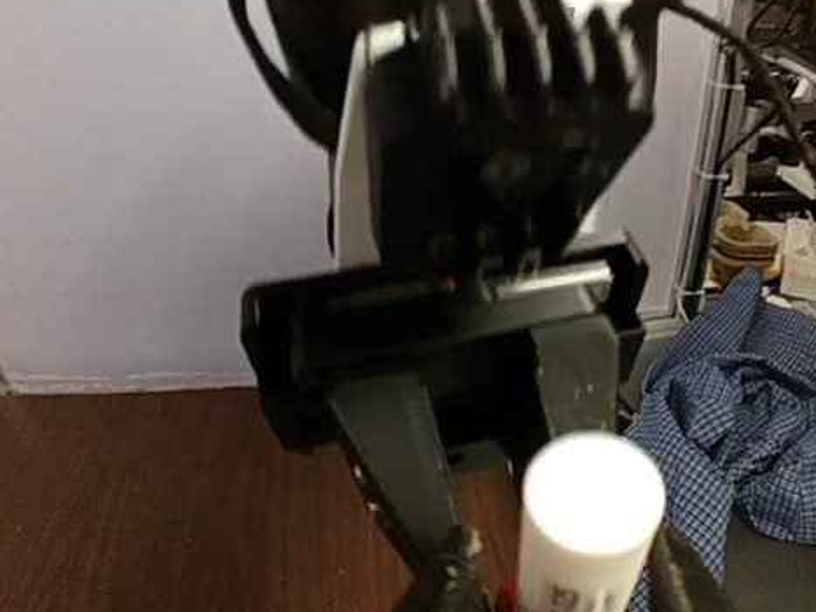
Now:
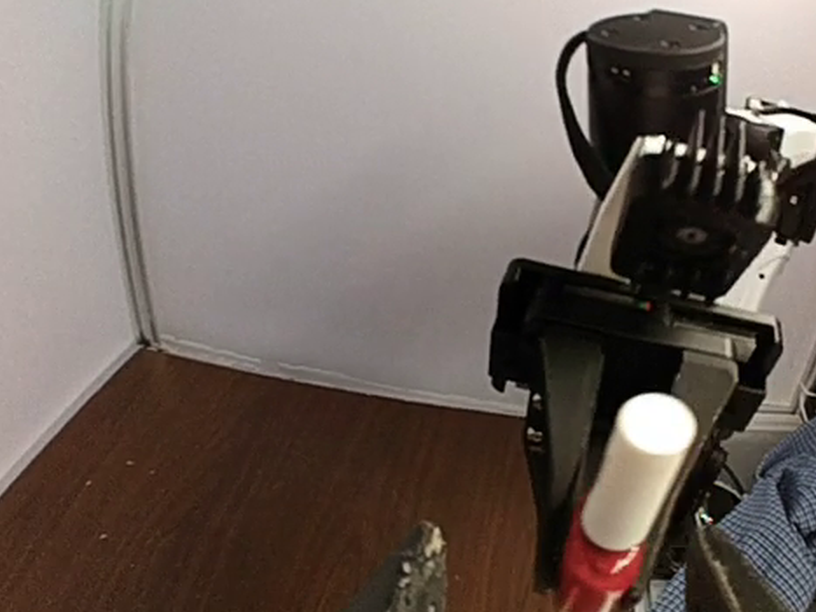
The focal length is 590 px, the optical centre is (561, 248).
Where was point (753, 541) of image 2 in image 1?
hidden
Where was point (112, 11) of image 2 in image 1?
out of view
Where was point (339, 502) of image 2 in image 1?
[206, 515]
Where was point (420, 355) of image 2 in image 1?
hidden
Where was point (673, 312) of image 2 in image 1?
moved
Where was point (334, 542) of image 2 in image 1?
[209, 561]
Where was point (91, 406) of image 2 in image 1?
out of view
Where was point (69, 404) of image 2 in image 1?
out of view
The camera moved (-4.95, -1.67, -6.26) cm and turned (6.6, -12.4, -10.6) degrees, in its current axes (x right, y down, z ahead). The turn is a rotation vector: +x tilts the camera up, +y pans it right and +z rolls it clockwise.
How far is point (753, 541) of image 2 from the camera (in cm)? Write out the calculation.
Match in image 1: hidden, so can't triangulate
Depth by eye ≈ 51.4 cm
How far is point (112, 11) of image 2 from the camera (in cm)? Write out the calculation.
Match in image 1: out of view, so can't triangulate
Depth by eye ≈ 58.2 cm
